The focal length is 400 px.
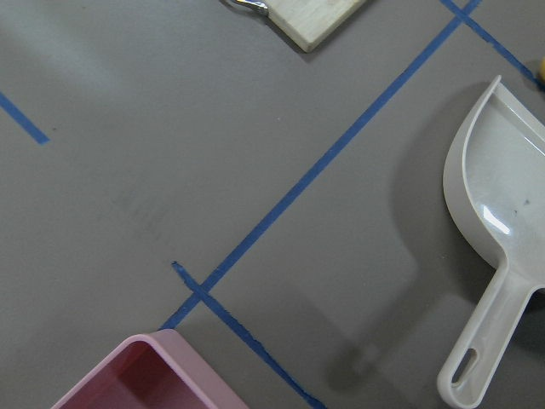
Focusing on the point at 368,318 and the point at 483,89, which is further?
the point at 483,89

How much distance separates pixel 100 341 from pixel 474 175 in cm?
39.0

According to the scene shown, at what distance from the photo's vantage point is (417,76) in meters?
0.410

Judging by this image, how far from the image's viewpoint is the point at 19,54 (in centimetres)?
38.3

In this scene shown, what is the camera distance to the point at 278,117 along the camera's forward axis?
393 millimetres

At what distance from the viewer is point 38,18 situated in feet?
1.280

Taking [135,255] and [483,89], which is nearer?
[135,255]

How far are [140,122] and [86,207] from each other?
9.5cm

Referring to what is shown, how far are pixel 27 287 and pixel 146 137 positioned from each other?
0.565 feet

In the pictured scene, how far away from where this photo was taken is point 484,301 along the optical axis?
1.034 ft

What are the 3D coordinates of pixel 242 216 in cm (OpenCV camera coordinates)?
(-2.9, 0.9, 37.6)

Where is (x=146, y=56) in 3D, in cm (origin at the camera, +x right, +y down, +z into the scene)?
(-12.6, -14.9, 39.2)

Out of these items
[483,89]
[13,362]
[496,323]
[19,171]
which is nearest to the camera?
[496,323]

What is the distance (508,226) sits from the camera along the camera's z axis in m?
0.393

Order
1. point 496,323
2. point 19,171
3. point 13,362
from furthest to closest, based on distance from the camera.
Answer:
point 19,171
point 13,362
point 496,323

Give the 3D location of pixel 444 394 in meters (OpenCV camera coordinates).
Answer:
(0.123, 0.134, 0.281)

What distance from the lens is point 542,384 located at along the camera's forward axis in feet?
1.223

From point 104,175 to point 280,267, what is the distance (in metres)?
0.187

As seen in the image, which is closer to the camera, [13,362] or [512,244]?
[13,362]

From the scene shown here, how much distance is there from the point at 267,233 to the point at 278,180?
0.052 metres

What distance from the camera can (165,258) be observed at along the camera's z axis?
14.38 inches

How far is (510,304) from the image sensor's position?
12.64 inches

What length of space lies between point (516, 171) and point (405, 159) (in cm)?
11.6
